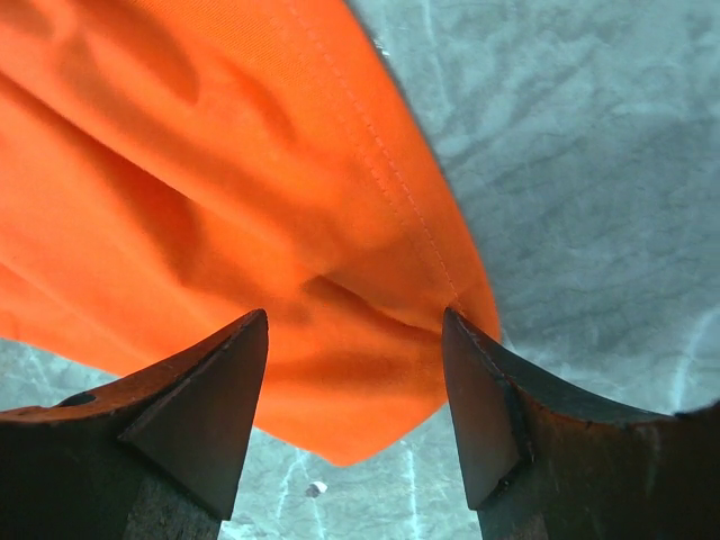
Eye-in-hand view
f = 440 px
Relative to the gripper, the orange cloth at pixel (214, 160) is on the left.
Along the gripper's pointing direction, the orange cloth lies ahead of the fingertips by 37 millimeters.
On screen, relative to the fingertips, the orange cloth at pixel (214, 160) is higher.
